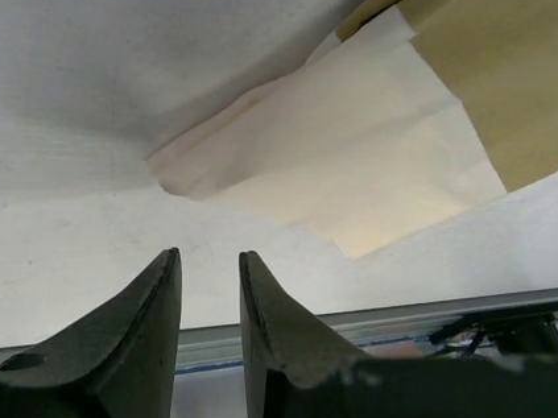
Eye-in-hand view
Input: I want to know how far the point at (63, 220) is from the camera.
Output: The distance between the lens and the point at (63, 220) is 17.5 cm.
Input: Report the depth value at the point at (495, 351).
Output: From the viewpoint of this photo, the point at (495, 351) is 56.8 cm away.
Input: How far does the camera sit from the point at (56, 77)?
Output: The depth of the point at (56, 77) is 12.0 cm.
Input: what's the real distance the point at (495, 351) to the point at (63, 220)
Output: The segment joining the point at (495, 351) and the point at (63, 220) has a length of 51.6 cm.
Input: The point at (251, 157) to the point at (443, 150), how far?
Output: The distance of the point at (251, 157) from the point at (443, 150) is about 7.6 cm.
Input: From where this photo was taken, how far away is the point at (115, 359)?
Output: From the lens, the point at (115, 359) is about 7.2 cm away.
